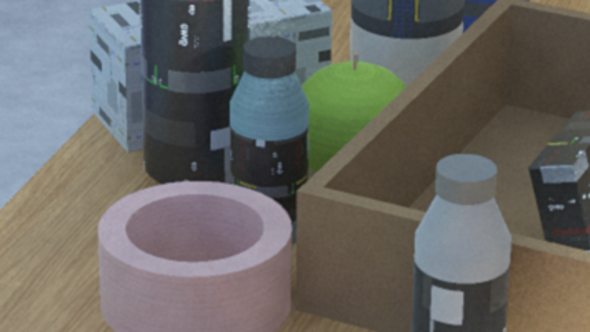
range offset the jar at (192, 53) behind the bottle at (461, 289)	0.2 meters
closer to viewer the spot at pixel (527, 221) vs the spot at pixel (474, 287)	the spot at pixel (474, 287)
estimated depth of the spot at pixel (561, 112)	1.4 meters
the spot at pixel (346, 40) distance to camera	1.5 meters
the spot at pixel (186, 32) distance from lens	1.3 meters
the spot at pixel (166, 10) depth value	1.3 meters
